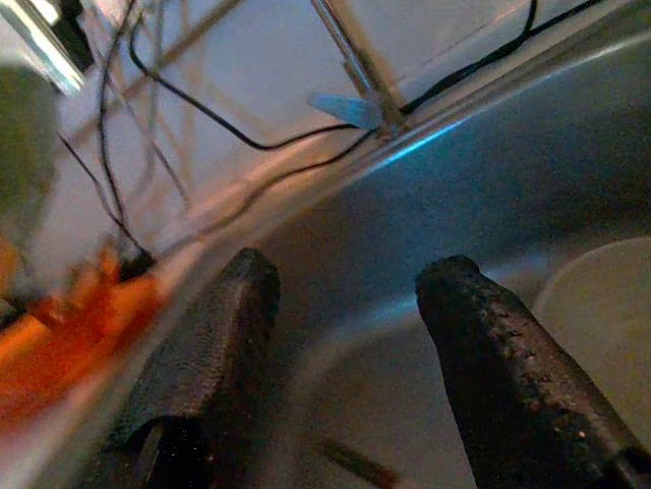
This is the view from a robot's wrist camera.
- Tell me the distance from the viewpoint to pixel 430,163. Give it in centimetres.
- approximately 38 cm
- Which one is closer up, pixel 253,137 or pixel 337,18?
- pixel 337,18
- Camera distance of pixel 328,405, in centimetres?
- approximately 41 cm
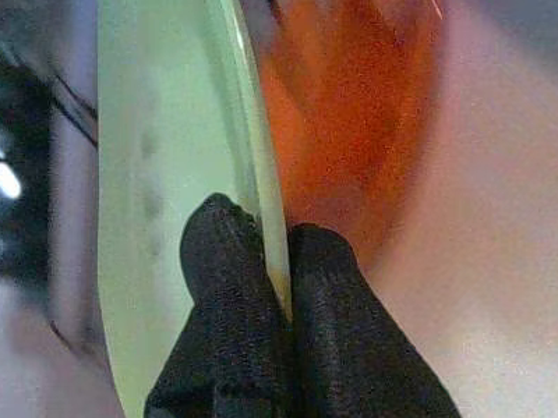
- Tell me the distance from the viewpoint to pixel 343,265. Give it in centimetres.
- approximately 8 cm
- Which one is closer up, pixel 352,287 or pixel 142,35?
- pixel 352,287
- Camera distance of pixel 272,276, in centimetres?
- approximately 8 cm
